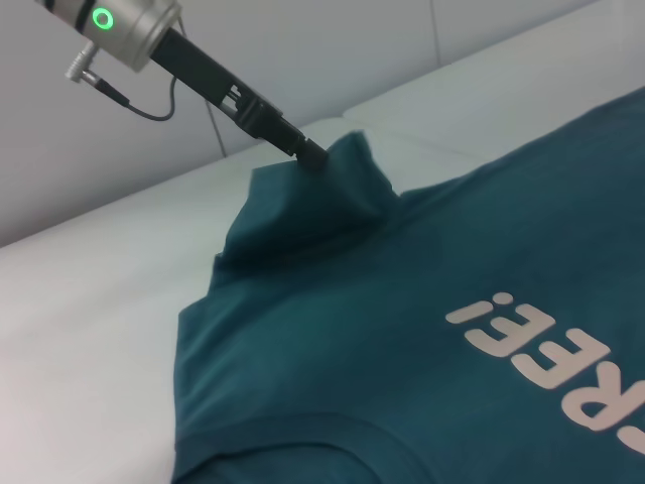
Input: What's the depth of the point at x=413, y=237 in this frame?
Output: 54.6 centimetres
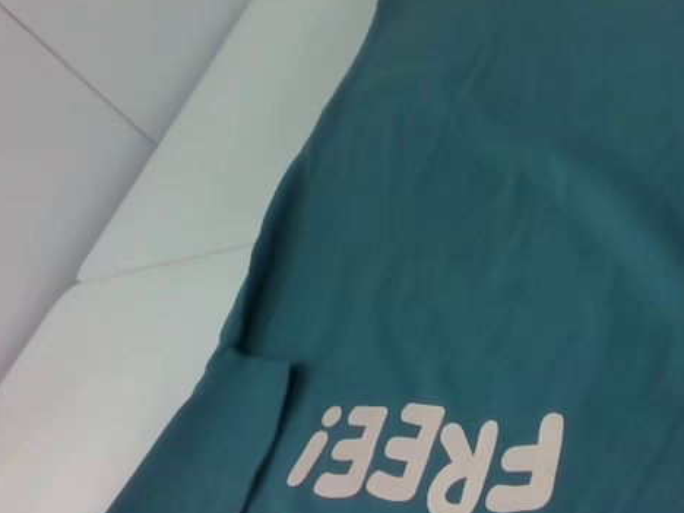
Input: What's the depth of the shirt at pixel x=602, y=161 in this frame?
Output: 49.0 centimetres
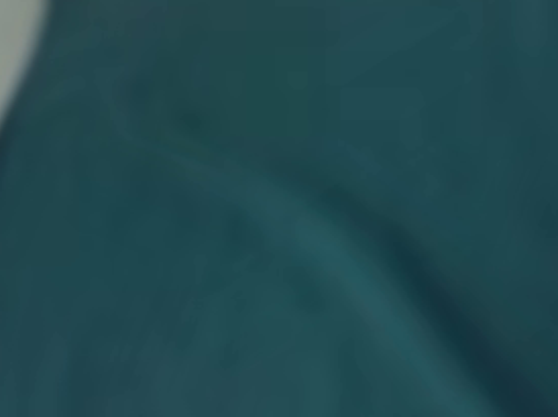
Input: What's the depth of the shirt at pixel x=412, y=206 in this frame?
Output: 51.1 centimetres
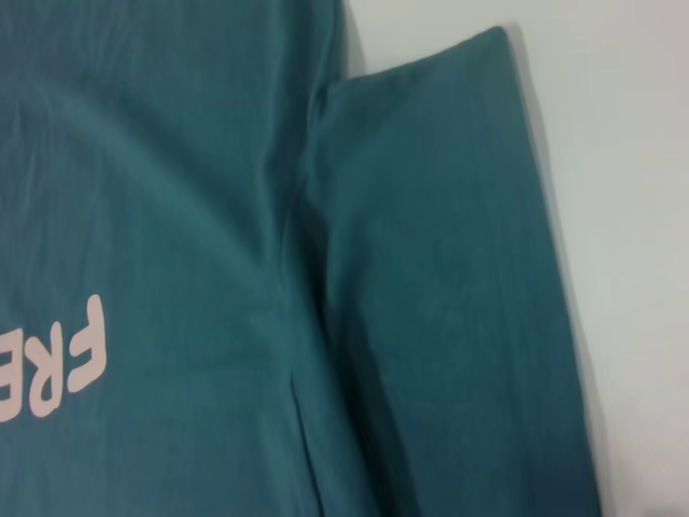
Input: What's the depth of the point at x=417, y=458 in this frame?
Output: 22.8 centimetres
